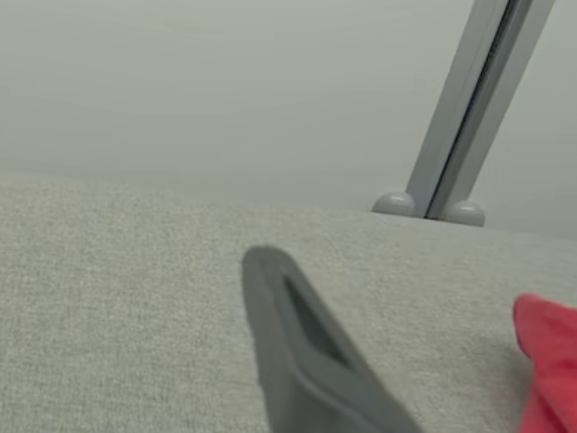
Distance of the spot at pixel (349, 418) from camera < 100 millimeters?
Yes
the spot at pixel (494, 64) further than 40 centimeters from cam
Yes
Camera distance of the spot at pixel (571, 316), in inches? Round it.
11 inches from the camera.
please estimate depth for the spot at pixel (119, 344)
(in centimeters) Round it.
Close to 29 centimeters.
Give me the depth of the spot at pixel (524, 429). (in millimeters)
It's roughly 281 millimeters from the lens.
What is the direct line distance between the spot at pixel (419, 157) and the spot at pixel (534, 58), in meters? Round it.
It's about 0.14 meters.
